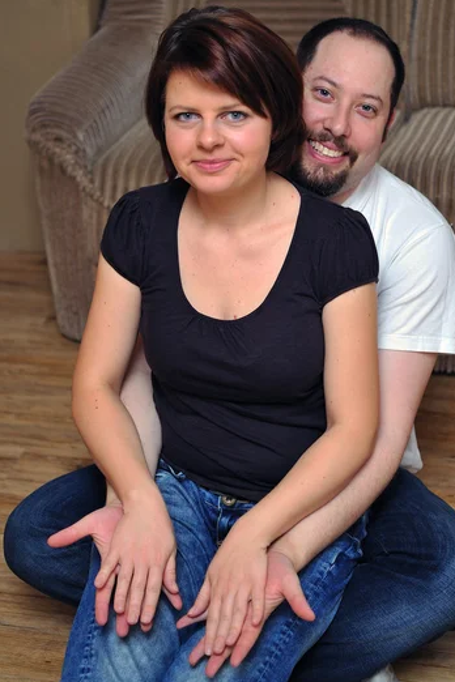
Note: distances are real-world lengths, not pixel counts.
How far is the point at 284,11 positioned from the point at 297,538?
5.85 ft

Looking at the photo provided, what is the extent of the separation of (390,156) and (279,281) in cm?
113

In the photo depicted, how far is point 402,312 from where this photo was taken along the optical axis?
1700mm

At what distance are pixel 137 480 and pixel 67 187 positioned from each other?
1.25 m

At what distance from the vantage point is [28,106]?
295cm

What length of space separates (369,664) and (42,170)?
1.52 meters

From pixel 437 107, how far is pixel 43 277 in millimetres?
1190

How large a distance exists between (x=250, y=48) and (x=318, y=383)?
0.46 meters

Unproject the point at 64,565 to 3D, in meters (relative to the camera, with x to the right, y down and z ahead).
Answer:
(-0.25, 0.34, 1.75)

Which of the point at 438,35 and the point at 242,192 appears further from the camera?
the point at 438,35

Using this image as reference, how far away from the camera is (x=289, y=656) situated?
1461 millimetres

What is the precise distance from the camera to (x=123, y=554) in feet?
4.88

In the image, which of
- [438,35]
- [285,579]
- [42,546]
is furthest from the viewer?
[438,35]

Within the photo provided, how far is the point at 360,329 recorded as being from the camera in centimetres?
149

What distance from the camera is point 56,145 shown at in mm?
2627

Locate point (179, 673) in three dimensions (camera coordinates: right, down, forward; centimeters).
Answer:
(-6, 41, 142)

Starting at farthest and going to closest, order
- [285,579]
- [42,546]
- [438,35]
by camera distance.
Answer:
[438,35] → [42,546] → [285,579]

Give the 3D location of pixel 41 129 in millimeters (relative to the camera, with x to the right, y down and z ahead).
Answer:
(-428, -485, 2638)

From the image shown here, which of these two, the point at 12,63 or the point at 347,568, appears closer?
the point at 347,568

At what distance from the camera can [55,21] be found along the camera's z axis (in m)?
3.11

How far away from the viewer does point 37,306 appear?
309cm

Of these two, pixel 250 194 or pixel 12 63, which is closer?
pixel 250 194

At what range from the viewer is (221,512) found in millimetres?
1618
